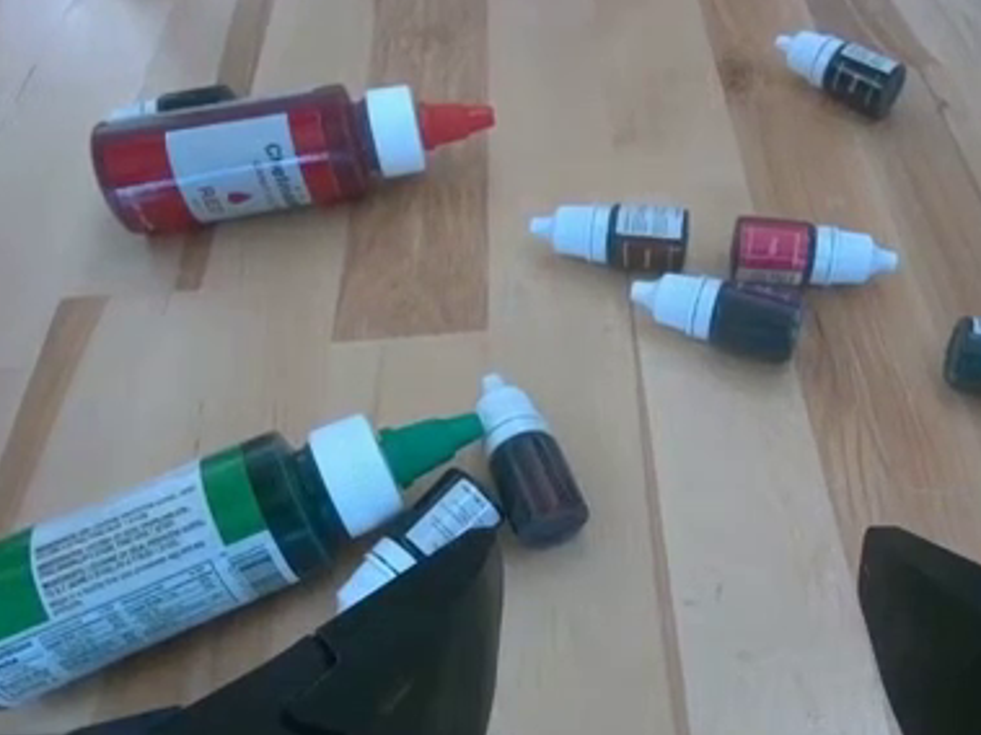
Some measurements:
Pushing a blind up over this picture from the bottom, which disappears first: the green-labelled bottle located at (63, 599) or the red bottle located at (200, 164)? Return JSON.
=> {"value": "the green-labelled bottle"}
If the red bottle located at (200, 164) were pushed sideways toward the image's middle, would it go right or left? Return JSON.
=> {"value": "right"}
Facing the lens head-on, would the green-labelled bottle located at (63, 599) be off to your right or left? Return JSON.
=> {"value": "right"}
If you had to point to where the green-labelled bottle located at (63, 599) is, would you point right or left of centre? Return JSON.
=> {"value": "left"}
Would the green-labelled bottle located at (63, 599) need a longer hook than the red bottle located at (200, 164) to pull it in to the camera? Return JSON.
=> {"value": "no"}
